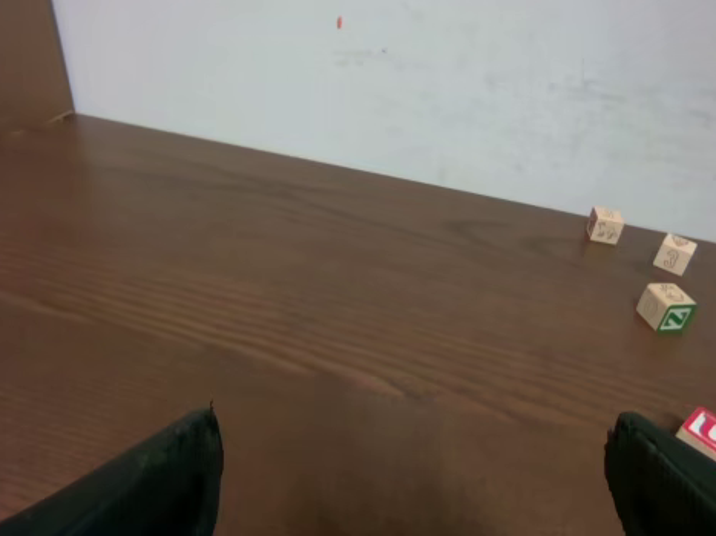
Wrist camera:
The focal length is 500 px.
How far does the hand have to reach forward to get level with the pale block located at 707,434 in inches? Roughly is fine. 6 inches
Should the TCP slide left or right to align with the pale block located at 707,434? right
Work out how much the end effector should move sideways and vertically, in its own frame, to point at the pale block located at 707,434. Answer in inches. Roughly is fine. 7 inches to the right / 6 inches down
